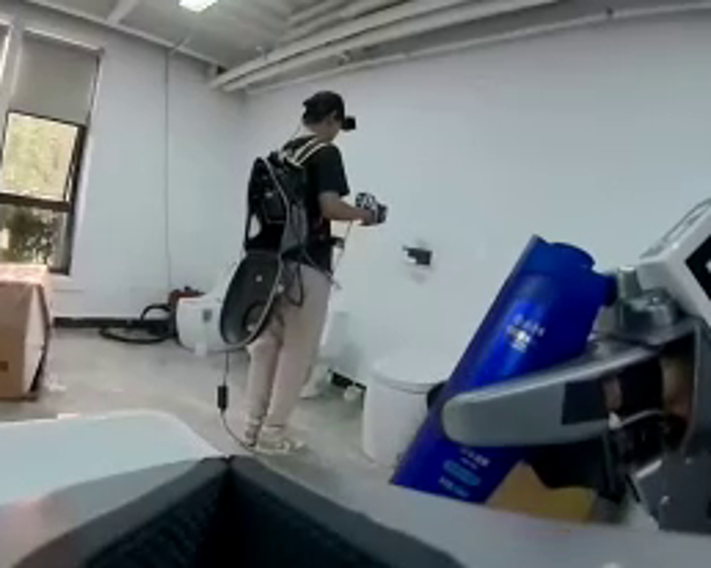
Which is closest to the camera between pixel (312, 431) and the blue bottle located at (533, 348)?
the blue bottle located at (533, 348)
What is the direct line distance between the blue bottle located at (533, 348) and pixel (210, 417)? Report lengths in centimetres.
Approximately 229.9 centimetres.
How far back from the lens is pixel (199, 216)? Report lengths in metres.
Roughly 3.935 metres.
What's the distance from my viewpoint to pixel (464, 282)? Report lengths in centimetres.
Close to 277.5 centimetres.
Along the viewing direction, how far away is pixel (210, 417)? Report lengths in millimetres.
It's roughly 2196 millimetres from the lens.
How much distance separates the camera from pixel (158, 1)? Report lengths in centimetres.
It's about 273.8 centimetres away.
